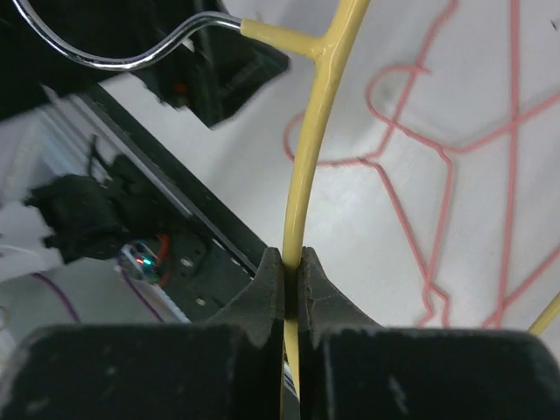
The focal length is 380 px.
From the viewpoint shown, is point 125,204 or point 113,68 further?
point 125,204

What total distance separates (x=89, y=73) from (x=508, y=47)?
0.319 metres

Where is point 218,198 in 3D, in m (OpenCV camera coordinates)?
(-0.075, -0.015, 0.471)

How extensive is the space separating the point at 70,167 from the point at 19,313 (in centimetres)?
30.9

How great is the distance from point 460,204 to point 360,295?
134 mm

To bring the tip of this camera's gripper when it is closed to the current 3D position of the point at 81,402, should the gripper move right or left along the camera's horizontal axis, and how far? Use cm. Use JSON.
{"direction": "left", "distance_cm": 2.1}

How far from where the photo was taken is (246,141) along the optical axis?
1.440 feet

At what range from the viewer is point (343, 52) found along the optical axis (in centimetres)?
9.2

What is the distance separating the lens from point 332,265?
1.321 feet

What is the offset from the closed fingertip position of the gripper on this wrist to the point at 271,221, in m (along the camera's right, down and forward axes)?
(-0.014, -0.004, 0.283)

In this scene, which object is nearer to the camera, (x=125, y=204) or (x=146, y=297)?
(x=125, y=204)

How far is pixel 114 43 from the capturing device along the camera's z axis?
8.52 inches

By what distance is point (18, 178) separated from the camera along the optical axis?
65.9 centimetres

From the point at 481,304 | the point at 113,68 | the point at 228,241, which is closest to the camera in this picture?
the point at 113,68

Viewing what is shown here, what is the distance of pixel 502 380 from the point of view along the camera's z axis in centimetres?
3.0

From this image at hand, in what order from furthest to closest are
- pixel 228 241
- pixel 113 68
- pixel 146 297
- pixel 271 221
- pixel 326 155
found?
pixel 146 297
pixel 228 241
pixel 271 221
pixel 326 155
pixel 113 68

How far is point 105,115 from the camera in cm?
54.4

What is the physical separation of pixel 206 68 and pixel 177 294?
34.7 cm

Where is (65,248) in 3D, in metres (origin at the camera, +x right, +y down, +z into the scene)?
(-0.211, 0.038, 0.380)

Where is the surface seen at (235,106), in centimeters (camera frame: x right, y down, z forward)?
(-3.0, -7.2, 26.3)

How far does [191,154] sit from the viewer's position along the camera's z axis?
479mm

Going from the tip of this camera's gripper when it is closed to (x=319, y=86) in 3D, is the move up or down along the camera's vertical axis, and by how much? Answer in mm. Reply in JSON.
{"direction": "up", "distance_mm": 49}

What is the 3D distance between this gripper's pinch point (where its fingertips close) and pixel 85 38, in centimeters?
16.7

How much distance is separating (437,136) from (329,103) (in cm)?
28.0

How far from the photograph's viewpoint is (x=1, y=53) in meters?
0.185

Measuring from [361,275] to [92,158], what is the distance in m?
0.422
